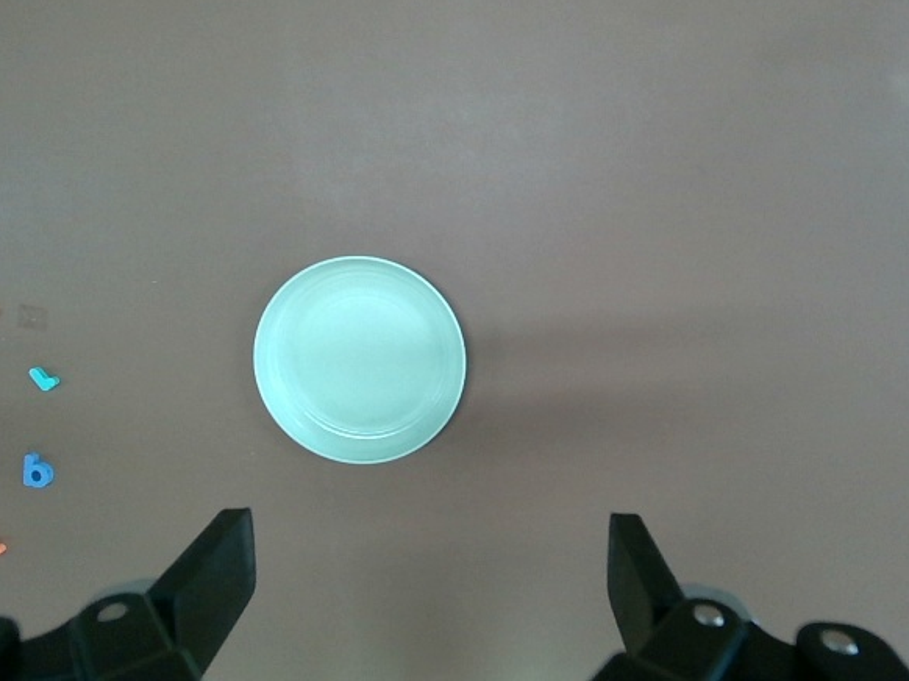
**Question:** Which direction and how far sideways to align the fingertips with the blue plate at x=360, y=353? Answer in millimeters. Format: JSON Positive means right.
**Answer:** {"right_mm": -98}

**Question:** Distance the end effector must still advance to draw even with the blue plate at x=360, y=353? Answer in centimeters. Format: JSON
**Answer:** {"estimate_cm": 41.8}

